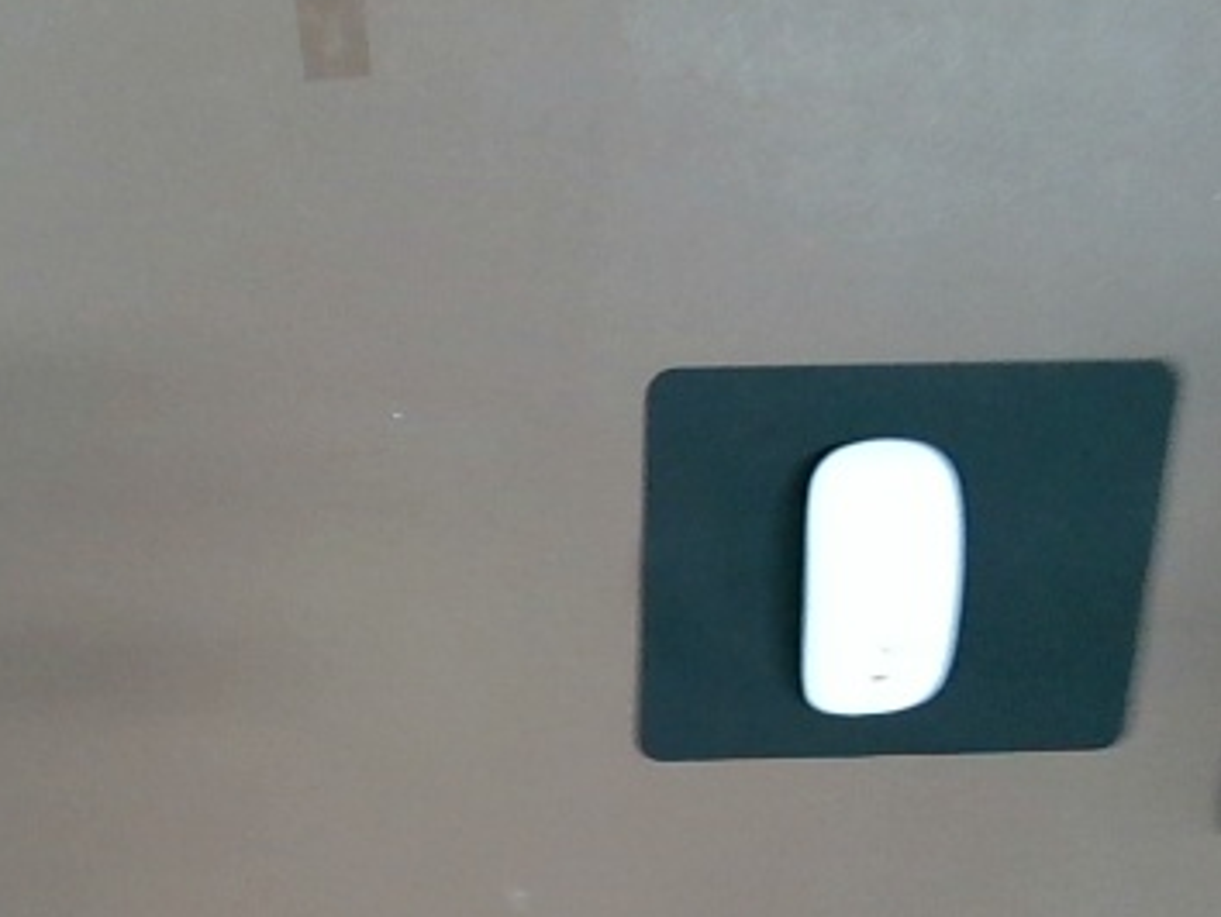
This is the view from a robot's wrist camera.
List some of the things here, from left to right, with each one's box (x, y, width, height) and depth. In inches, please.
1. black mouse pad: [638, 359, 538, 403]; 20.4 in
2. white computer mouse: [800, 438, 166, 279]; 20.2 in

